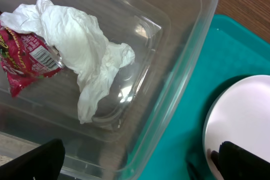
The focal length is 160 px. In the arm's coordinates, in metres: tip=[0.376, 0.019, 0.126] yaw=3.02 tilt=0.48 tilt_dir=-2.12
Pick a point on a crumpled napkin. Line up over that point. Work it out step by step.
Crumpled napkin: at (77, 40)
Going straight down, the gripper lands at: (121, 112)
Gap right in the picture ≈ -0.048 m
Gap up in the picture ≈ 0.080 m
Picture right, in the arm's axes = (cos(yaw), sin(yaw)) = (cos(3.02), sin(3.02)) = (-0.993, 0.121)
Picture up, in the arm's axes = (-sin(yaw), cos(yaw)) = (-0.121, -0.993)
Move = gap right × picture right + gap up × picture up = -0.048 × (-0.993, 0.121) + 0.080 × (-0.121, -0.993) = (0.038, -0.085) m
Goal = tip + move = (0.376, 0.019) + (0.038, -0.085) = (0.414, -0.066) m
Length of the move = √(0.038² + (-0.085)²) = 0.093 m
Lined up already (within 0.02 m)? 0.093 ≥ 0.02, so no
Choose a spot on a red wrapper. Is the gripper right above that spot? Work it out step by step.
Red wrapper: at (22, 60)
Going straight down, the gripper lands at: (121, 112)
Gap right in the picture ≈ -0.105 m
Gap up in the picture ≈ 0.061 m
Picture right, in the arm's axes = (cos(yaw), sin(yaw)) = (cos(3.02), sin(3.02)) = (-0.993, 0.121)
Picture up, in the arm's axes = (-sin(yaw), cos(yaw)) = (-0.121, -0.993)
Move = gap right × picture right + gap up × picture up = -0.105 × (-0.993, 0.121) + 0.061 × (-0.121, -0.993) = (0.097, -0.073) m
Goal = tip + move = (0.376, 0.019) + (0.097, -0.073) = (0.473, -0.054) m
Length of the move = √(0.097² + (-0.073)²) = 0.121 m
Lined up (within 0.02 m)? 0.121 ≥ 0.02, so no
